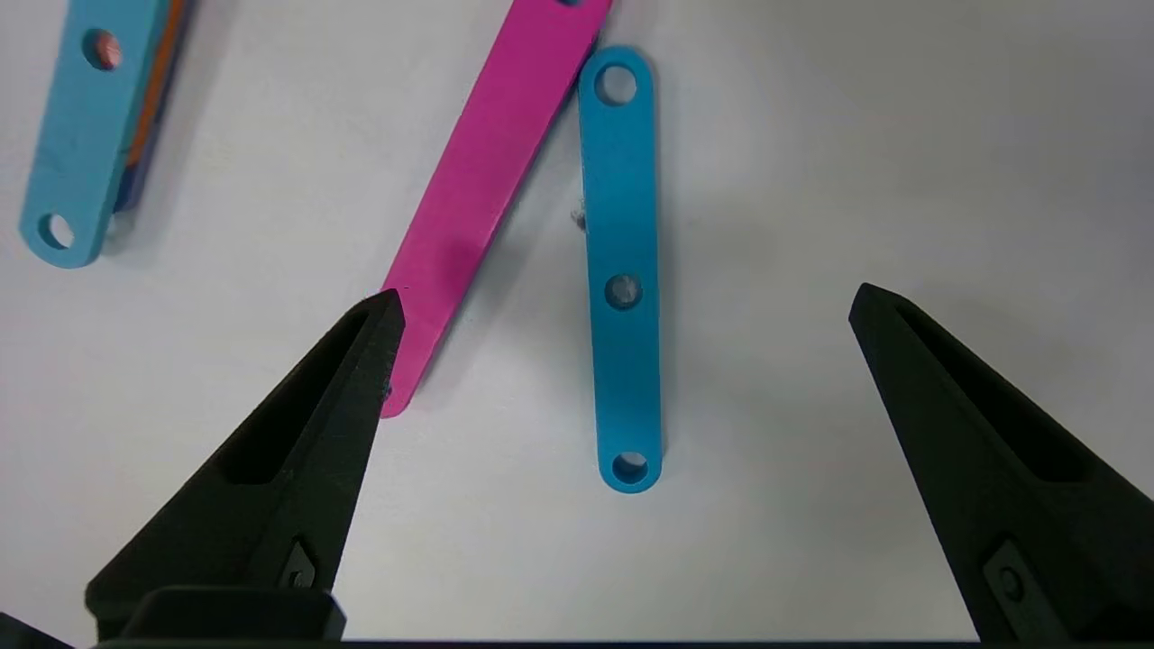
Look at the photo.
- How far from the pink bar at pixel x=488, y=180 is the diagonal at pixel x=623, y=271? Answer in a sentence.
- I'd say 1.6 in.
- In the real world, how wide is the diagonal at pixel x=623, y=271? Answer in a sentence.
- It measures about 0.7 in.
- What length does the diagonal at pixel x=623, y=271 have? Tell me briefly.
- Roughly 4.5 in.
